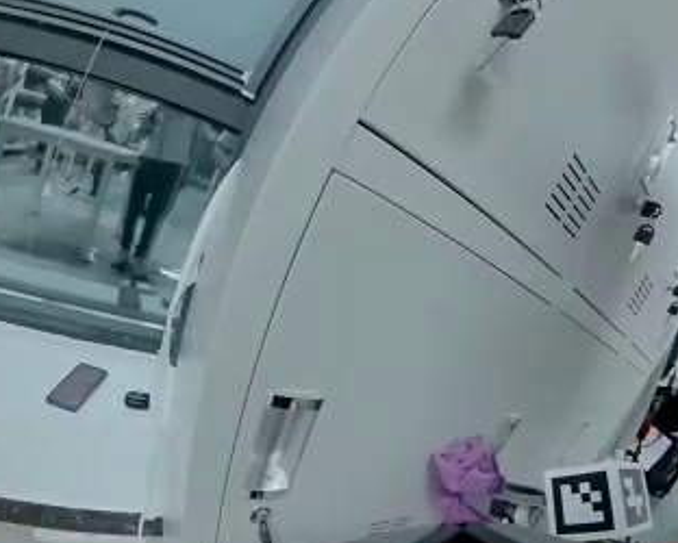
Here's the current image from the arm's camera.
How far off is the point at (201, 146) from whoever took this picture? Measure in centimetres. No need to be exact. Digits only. 89
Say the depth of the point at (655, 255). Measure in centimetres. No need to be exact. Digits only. 37
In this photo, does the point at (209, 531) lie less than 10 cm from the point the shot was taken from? No.
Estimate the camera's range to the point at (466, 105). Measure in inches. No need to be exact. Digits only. 8
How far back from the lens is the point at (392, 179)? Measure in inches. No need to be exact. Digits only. 8
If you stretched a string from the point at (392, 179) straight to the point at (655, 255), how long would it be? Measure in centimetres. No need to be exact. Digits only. 47
